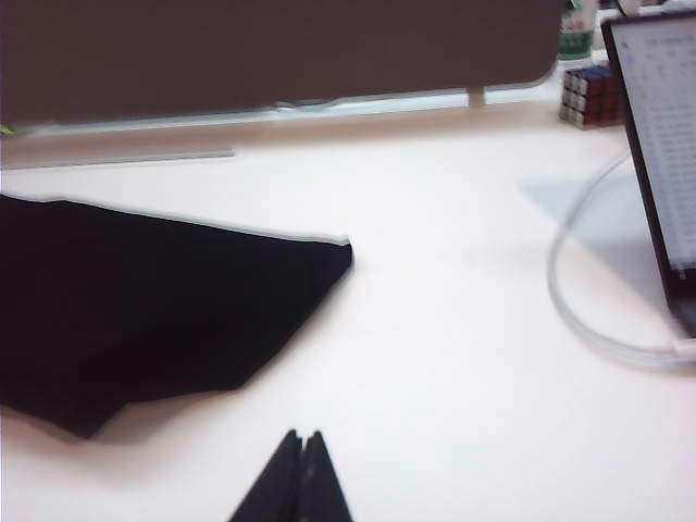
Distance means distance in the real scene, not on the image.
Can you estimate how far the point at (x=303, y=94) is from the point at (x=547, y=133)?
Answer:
Just about 12.9 inches.
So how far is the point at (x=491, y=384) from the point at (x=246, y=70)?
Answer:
Roughly 22.3 inches in a straight line.
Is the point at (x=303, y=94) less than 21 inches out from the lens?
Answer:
no
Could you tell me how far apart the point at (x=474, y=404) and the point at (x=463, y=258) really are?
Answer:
Close to 5.7 inches.
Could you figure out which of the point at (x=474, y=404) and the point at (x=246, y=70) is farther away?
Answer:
The point at (x=246, y=70) lies farther out.
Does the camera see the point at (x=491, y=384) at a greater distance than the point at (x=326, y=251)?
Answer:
no
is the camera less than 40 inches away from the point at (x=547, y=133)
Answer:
yes
